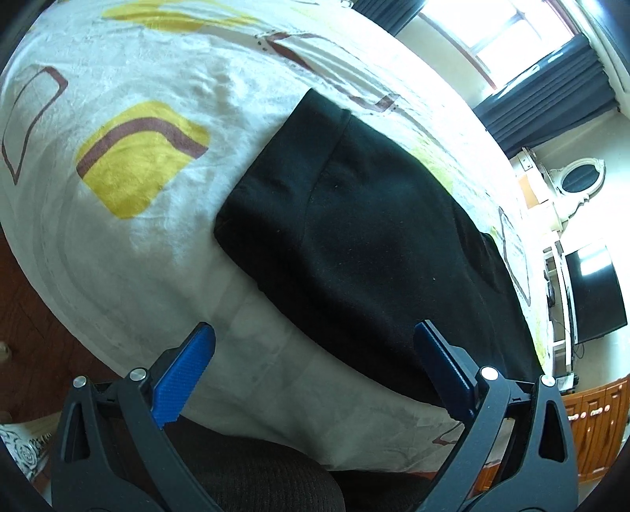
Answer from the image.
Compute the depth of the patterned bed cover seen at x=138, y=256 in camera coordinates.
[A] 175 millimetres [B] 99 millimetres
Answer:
B
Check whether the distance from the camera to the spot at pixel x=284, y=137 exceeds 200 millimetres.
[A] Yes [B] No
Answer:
B
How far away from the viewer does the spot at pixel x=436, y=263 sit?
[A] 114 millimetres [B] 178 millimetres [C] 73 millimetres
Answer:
B
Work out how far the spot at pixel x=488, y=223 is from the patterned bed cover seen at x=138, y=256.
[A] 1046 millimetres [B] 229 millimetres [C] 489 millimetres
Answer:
C
